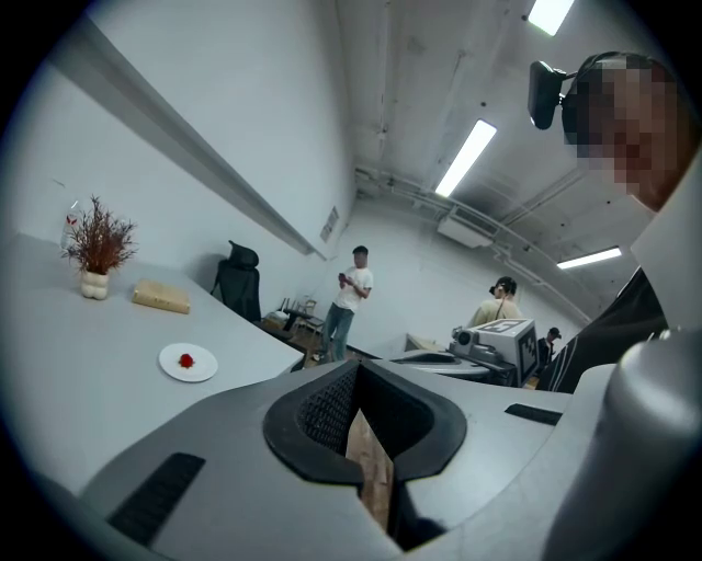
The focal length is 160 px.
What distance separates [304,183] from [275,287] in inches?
52.35

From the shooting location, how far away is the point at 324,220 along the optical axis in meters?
2.312

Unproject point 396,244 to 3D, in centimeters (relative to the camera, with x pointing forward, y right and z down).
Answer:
(315.0, 83.1, -69.2)

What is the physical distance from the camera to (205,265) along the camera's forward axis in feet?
3.238

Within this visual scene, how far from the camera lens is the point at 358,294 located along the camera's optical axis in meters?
2.105

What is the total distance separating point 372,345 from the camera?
3.030 metres

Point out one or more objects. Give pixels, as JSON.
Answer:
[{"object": "plate", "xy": [204, 368]}]

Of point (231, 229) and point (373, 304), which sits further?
point (373, 304)

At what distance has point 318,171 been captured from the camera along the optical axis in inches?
64.11

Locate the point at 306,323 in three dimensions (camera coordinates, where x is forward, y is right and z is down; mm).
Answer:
(2723, -811, 748)

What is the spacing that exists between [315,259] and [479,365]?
2.932 meters

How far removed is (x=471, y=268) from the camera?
9.790 ft

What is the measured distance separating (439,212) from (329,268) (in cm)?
240.8

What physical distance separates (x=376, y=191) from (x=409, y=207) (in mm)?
777

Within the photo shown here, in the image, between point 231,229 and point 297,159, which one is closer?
point 231,229

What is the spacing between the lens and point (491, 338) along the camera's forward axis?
0.521ft

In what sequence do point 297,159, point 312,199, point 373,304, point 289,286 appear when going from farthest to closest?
1. point 373,304
2. point 289,286
3. point 312,199
4. point 297,159

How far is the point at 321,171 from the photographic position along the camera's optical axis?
1680mm
